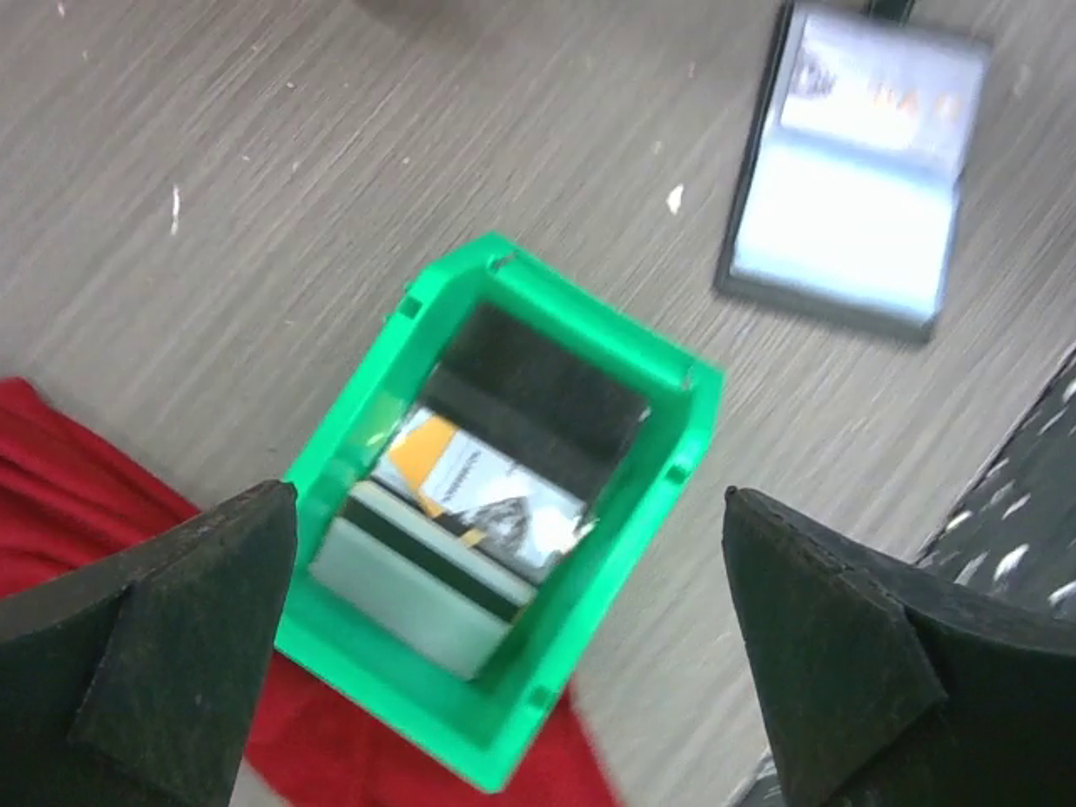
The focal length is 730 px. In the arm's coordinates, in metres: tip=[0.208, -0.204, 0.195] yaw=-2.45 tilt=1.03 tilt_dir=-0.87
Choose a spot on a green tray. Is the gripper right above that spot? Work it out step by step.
Green tray: pixel (473, 722)
Spot straight below the gripper: (518, 509)
Offset right in the picture ≈ -0.016 m
Offset up in the picture ≈ -0.078 m
Picture right, in the arm's axes = (cos(yaw), sin(yaw)) = (cos(-2.45), sin(-2.45)) = (-0.770, -0.638)
Picture up, in the arm's axes = (-sin(yaw), cos(yaw)) = (0.638, -0.770)
Move = offset right × picture right + offset up × picture up = -0.016 × (-0.770, -0.638) + (-0.078) × (0.638, -0.770) = (-0.037, 0.070) m
Target = tip + move = (0.208, -0.204) + (-0.037, 0.070) = (0.171, -0.134) m
Distance to move = √((-0.037)² + 0.070²) = 0.079 m
Lined up (within 0.02 m)? 0.079 ≥ 0.02, so no
